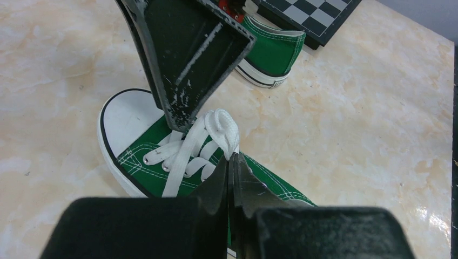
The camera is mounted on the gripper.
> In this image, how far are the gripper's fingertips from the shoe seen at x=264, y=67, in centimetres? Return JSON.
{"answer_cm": 17.6}
